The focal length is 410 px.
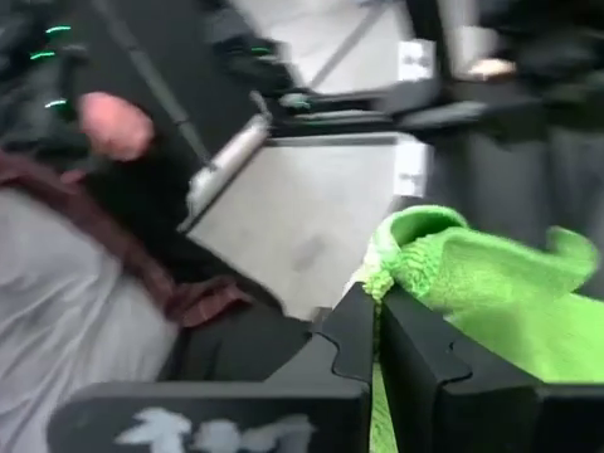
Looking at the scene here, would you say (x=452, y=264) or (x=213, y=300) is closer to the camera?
(x=452, y=264)

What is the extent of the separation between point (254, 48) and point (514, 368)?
0.519 meters

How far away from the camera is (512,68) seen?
0.174m

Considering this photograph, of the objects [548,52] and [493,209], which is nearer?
[548,52]

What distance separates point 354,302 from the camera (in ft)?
0.292

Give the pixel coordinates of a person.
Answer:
[30,315]

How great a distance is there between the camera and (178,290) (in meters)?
0.816

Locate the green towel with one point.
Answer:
[405,239]

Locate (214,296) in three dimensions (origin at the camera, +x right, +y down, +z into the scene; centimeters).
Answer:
(-16.1, 13.0, 77.1)

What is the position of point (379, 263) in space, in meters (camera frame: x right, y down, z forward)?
(0.021, 0.010, 0.106)

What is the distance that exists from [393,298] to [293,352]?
55.4 centimetres

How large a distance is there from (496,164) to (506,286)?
0.864 ft

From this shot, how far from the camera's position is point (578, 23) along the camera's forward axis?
160mm

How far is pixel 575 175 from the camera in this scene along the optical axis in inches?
12.46

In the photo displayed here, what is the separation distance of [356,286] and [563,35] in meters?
0.146

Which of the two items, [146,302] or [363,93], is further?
[146,302]

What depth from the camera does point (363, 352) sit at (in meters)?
0.066

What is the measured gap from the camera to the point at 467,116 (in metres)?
0.188

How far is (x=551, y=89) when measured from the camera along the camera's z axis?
0.542ft
